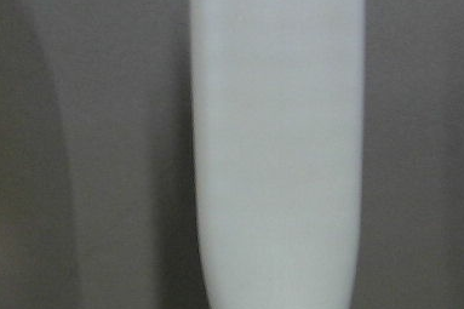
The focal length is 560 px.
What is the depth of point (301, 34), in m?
0.118
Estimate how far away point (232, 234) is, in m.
0.125
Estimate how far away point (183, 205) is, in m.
0.268
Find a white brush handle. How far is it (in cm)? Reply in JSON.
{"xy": [278, 1], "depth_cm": 11.7}
